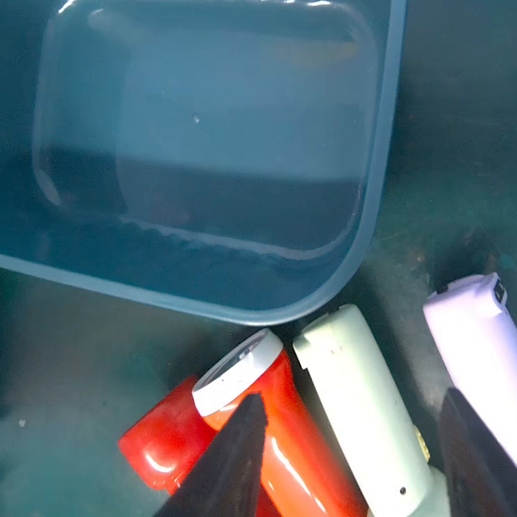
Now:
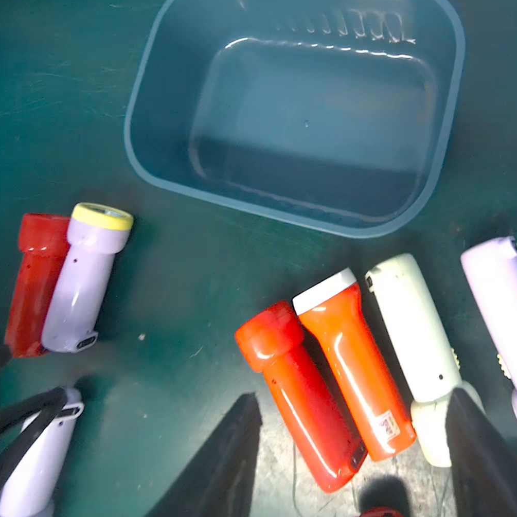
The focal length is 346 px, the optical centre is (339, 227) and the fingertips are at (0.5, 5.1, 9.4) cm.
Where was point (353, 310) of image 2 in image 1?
[279, 395]
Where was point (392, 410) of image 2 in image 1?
out of view
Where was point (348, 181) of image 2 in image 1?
[263, 200]
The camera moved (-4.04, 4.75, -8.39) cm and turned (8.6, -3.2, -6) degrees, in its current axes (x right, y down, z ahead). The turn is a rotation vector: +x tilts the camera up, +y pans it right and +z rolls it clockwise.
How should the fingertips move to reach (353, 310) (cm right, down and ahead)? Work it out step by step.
Same point in image 1: (279, 395)
Lens distortion: small
Without the rotation = (279, 395) rotated by (-8.6, 3.2, 6) degrees = (273, 455)
Disparity in y = 455 - 310 = 145 px
Pixels from centre = 455 - 227 = 228 px
Depth = (focal length · move down - pixels from centre · move ahead) / disparity = (346 · 4.75 - 228 · (-8.39)) / 145 = (1643.5 - (-1912.92)) / 145 = 3556.42 / 145 = 24.5 cm
Right of the camera ≈ 1.0 cm
Down from the camera ≈ 5.5 cm
From the fingertips = (right, down, depth) - fingertips = (1.0, 5.5, 24.5) - (0.5, 5.1, 9.4) = (0.5, 0.4, 15.1) cm
Between the fingers? no
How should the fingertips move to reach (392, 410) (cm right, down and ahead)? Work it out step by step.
Same point in image 1: out of view, so can't triangulate
Depth ≈ 23.9 cm
Right of the camera ≈ 3.7 cm
Down from the camera ≈ 11.8 cm
From the fingertips = (right, down, depth) - fingertips = (3.7, 11.8, 23.9) - (0.5, 5.1, 9.4) = (3.2, 6.7, 14.5) cm
Between the fingers? no
